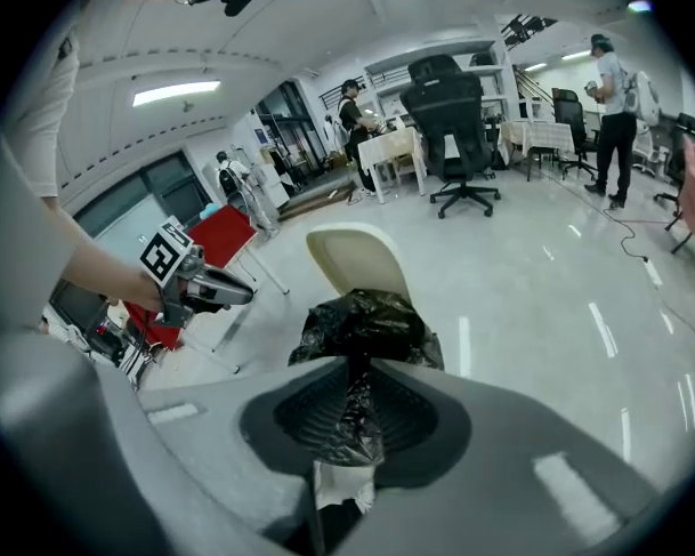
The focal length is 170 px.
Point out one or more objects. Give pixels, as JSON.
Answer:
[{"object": "bag", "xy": [361, 325]}]

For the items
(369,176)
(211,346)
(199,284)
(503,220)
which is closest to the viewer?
(199,284)

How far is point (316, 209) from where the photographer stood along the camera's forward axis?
3192 millimetres

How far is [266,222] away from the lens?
2999 millimetres

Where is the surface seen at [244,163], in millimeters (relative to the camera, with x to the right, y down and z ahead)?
(-2299, -2498, 3112)

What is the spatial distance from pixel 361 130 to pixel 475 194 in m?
1.591

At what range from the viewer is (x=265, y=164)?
11.172 feet

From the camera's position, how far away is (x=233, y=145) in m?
2.900

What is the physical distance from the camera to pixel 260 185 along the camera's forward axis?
11.200ft

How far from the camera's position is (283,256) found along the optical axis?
206.1cm

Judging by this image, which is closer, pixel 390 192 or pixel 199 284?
pixel 199 284

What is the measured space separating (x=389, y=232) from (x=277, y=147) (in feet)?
16.399

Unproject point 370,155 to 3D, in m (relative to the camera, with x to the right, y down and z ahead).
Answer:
(0.237, -1.343, 1.648)

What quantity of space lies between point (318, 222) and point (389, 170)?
1588mm

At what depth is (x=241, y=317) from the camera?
1415 mm

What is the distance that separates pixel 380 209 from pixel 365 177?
0.696 m

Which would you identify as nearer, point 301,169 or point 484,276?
point 484,276

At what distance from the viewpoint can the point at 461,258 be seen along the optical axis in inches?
35.29
